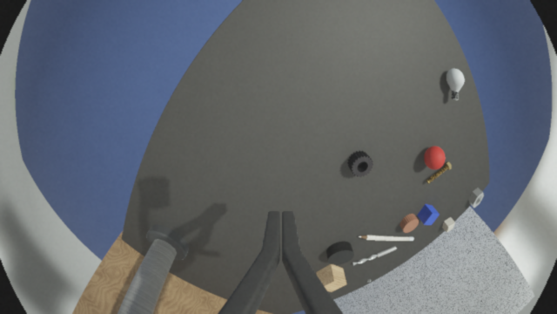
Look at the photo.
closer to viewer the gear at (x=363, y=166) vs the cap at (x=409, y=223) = gear
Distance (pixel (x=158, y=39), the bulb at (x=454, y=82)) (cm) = 114.1
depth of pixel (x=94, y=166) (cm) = 104.5
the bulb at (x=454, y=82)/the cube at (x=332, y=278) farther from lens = cube
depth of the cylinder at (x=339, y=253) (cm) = 26.6
